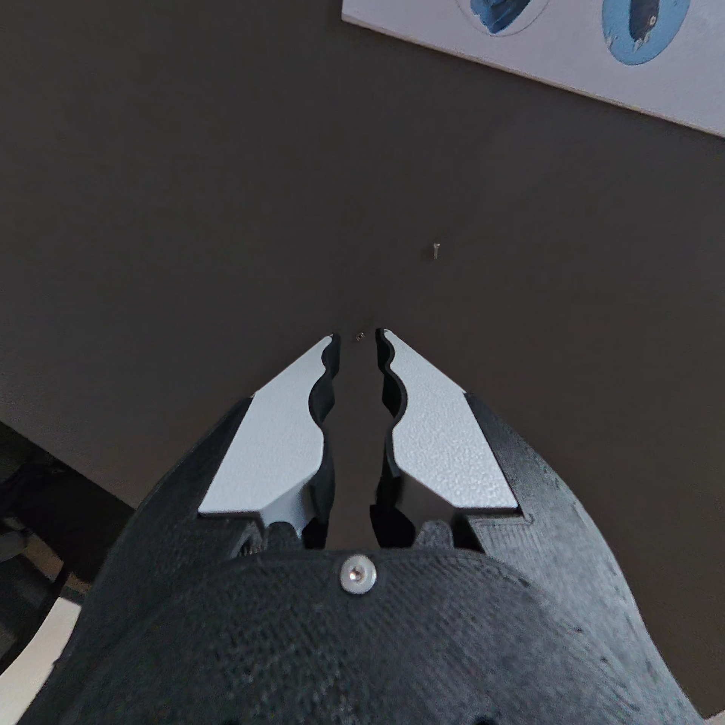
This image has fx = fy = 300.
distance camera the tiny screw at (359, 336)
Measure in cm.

around 16.1 centimeters

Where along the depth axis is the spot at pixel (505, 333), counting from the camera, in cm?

around 17.4 centimeters

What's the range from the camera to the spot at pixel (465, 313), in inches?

around 6.5 inches

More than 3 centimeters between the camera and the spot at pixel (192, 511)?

yes

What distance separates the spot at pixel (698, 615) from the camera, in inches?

around 13.8 inches

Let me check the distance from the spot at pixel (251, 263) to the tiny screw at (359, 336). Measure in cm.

around 6.2 centimeters

